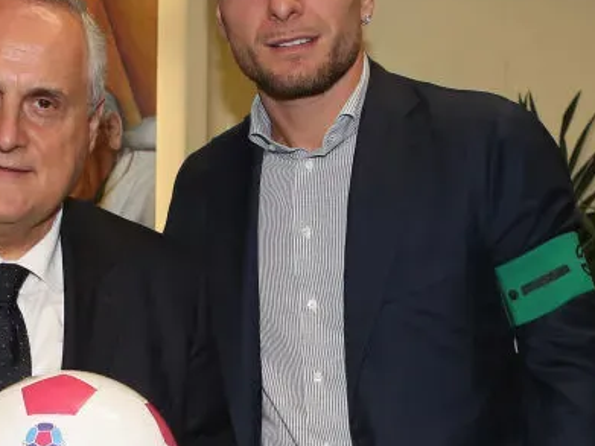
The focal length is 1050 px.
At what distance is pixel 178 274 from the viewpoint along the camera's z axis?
1775 mm

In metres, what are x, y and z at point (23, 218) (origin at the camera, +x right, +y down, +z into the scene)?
(-0.42, -0.01, 1.58)

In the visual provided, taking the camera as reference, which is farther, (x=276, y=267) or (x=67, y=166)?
(x=276, y=267)

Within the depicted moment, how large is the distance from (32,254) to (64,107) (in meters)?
0.24

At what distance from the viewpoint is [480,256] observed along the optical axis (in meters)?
1.88

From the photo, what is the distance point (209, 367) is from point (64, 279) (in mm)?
295

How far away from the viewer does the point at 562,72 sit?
346cm

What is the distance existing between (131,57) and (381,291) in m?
1.54

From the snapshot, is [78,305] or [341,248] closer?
[78,305]

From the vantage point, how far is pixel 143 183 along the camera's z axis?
3.11 metres

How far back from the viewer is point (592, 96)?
3.47 m

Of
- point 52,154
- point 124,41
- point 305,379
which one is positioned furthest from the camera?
point 124,41

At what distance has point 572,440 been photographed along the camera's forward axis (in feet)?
5.87

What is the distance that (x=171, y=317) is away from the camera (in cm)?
171

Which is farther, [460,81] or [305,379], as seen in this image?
[460,81]

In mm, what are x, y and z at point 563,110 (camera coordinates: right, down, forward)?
(844, -357, 3438)

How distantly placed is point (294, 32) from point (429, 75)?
1.57 m

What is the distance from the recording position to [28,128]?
1574 millimetres

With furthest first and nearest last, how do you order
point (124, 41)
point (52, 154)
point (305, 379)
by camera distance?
point (124, 41) → point (305, 379) → point (52, 154)

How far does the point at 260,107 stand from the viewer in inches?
81.5

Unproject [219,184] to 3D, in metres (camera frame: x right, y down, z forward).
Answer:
(-0.15, -0.07, 2.07)

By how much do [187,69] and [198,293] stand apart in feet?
4.80

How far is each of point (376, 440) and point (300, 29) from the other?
0.72m
